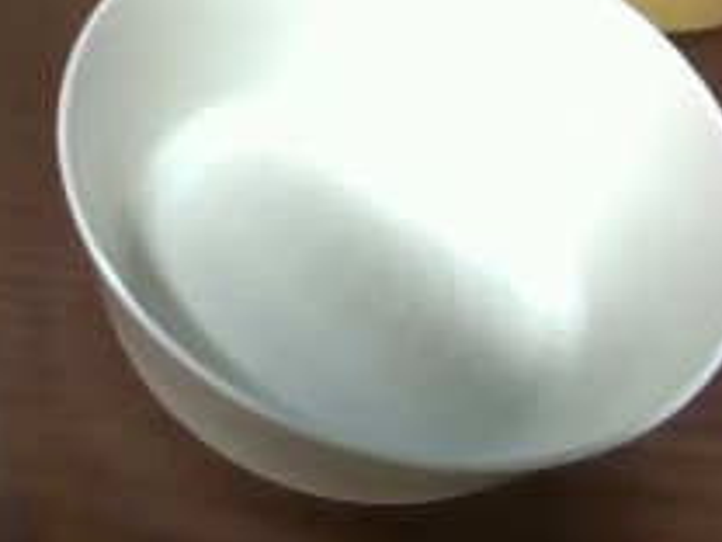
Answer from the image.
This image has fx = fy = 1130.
Judging from the image, how far is the surface at (491, 57) from the surface at (95, 536)?
approx. 0.123 m
Judging from the image, how far is the surface at (709, 36) from the surface at (605, 248)?
approx. 0.094 m
Judging from the image, how far is the surface at (518, 217) from the surface at (192, 397)?
approx. 0.093 m
